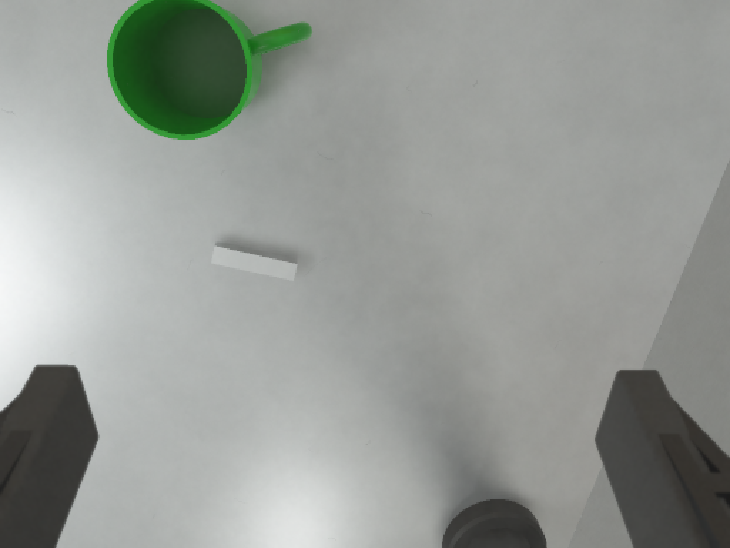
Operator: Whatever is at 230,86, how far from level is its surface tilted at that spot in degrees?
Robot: 0
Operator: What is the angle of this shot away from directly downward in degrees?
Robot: 19
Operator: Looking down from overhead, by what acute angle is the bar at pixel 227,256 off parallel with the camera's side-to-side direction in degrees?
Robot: 14
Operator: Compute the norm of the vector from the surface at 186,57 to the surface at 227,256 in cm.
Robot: 13.8
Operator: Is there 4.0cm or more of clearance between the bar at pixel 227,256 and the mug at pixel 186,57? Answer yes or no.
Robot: Yes
